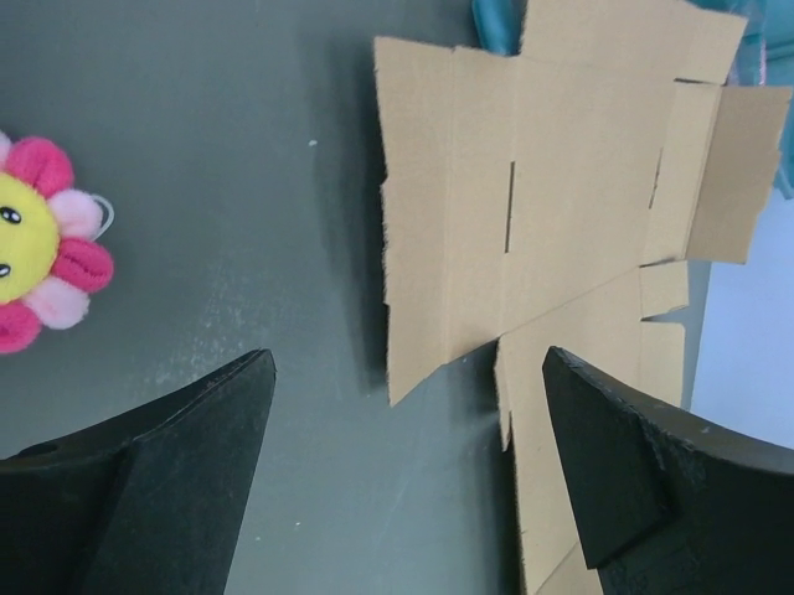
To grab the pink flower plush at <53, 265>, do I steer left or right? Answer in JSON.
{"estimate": "left"}
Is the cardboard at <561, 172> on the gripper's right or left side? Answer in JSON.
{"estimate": "right"}
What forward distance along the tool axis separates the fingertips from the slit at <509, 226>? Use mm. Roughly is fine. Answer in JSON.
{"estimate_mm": 162}
